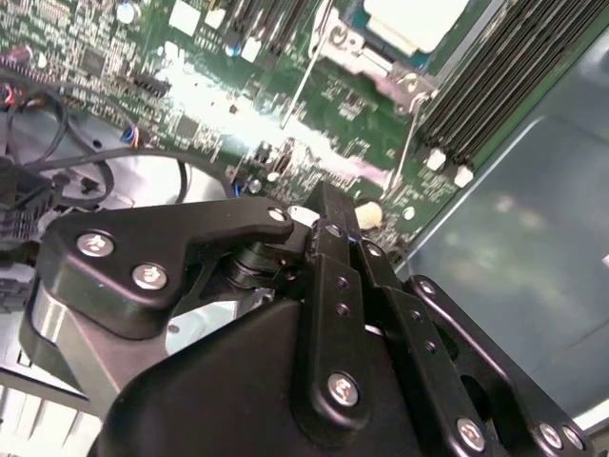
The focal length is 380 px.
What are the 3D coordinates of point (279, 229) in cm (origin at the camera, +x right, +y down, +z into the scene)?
(-0.7, 0.1, 11.7)

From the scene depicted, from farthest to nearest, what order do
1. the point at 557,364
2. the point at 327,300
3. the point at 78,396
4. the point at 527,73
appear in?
the point at 78,396 → the point at 527,73 → the point at 557,364 → the point at 327,300

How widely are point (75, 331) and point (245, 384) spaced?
0.110 feet

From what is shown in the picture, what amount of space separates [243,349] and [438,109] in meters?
0.188

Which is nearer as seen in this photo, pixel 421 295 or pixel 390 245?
pixel 421 295

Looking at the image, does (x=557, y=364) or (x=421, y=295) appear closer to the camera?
(x=421, y=295)

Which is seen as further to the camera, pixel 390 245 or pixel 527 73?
pixel 390 245

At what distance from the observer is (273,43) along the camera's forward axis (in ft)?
0.636

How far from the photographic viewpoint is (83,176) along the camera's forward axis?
26.1 cm

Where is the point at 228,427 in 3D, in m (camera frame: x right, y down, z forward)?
(-0.011, 0.031, 0.057)

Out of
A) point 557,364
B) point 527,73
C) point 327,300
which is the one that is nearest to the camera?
point 327,300

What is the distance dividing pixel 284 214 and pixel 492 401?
7.9 centimetres

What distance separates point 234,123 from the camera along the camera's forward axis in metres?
0.223

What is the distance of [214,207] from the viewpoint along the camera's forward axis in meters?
0.107

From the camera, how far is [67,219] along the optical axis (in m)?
0.074

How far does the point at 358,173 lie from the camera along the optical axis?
0.237 m

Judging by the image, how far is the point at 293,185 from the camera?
24.3 centimetres

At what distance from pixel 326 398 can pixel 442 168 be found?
0.607 feet

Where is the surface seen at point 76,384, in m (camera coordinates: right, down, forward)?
(-0.047, 0.033, 0.077)

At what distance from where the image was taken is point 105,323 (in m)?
0.070

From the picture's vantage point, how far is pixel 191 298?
10.0 cm

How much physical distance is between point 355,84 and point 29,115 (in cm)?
20.5

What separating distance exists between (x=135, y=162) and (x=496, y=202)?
0.742 feet
